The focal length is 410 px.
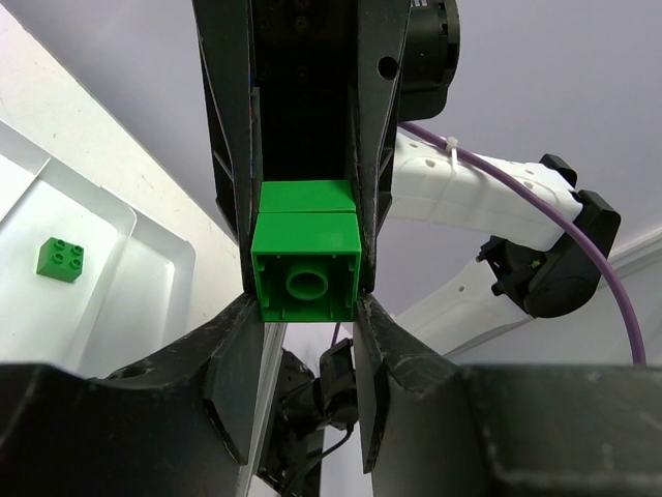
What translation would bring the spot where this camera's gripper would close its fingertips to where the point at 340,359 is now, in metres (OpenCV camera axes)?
(0.027, 0.116, 0.352)

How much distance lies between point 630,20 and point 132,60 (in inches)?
27.71

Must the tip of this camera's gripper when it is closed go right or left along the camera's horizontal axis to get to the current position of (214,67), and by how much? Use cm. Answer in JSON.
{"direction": "left", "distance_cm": 3.3}

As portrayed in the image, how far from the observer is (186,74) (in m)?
0.616

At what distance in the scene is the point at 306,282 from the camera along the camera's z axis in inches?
5.20

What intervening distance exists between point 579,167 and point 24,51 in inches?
32.02

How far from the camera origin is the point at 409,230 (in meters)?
0.731

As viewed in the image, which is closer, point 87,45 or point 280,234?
point 280,234

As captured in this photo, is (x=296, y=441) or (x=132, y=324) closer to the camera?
(x=132, y=324)

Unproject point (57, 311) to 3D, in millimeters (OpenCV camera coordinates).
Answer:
(-244, 54, 368)

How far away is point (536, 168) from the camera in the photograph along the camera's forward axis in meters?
0.348

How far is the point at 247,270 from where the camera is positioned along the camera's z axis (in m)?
0.132

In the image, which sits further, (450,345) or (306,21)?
(450,345)

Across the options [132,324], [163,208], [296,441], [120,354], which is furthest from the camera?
[163,208]

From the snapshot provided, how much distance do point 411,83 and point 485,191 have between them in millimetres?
110

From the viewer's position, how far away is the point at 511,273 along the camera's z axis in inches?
15.04

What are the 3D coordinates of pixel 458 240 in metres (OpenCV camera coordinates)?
(0.246, -0.021, 0.738)

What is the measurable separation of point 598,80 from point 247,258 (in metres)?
0.665

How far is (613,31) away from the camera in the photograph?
548mm

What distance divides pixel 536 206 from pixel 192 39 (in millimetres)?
531

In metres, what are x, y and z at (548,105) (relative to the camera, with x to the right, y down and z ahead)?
(0.337, -0.220, 0.600)

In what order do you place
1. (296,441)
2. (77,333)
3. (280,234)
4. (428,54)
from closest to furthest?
(280,234)
(428,54)
(77,333)
(296,441)

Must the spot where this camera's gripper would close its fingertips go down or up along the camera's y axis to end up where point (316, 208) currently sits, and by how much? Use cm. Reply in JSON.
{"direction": "up", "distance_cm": 3.1}

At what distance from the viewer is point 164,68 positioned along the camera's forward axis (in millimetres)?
613

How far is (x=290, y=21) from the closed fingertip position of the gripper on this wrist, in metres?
0.109

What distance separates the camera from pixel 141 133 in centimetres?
66.1

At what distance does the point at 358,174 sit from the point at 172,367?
90 mm
